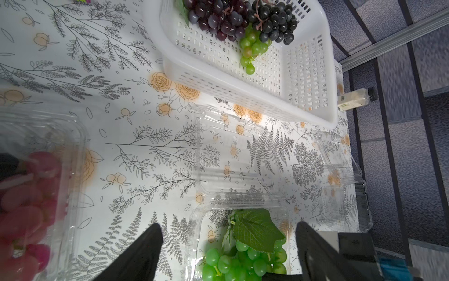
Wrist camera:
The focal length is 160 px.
(1) How should I move — left/right, up/down — so the gripper aims at the white basket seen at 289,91 in centimetres? Use signs: + is right and up.
Solution: 15.1, 1.3
(2) Specify the displacement of the fingertips to the green leaf seen at 256,231, resolved along the gripper's left-right, up-down and forward-back axes. Answer in centimetres. Count right and up and forward as positive.
Solution: 4.0, -11.3, 7.6
(3) Advance the TCP 50 cm along its approach direction: would it remain short of the white basket? (Y/N)
Solution: N
